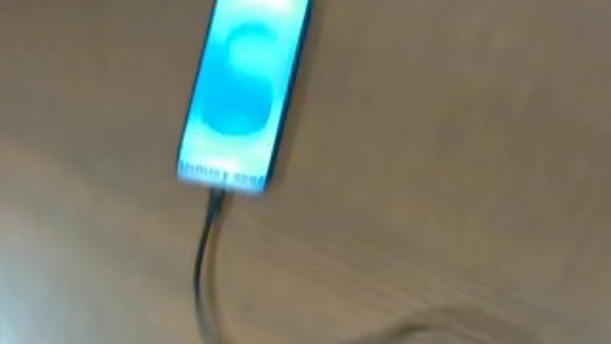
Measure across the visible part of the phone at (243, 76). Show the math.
True size ≈ 7.6 cm
Edge pixels: (199, 66), (290, 87)
Size in pixels = √((290 - 199)² + (87 - 66)²) = 93 px
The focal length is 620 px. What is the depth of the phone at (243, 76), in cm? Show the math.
Distance = focal length × true size / size in pixels = 620 × 7.6 / 93 = 50.7 cm
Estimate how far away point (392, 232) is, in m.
0.455
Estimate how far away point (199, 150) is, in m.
0.481
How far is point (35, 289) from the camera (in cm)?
50.5
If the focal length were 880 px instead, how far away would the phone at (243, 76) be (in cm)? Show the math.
Distance = focal length × true size / size in pixels = 880 × 7.6 / 93 = 71.9 cm
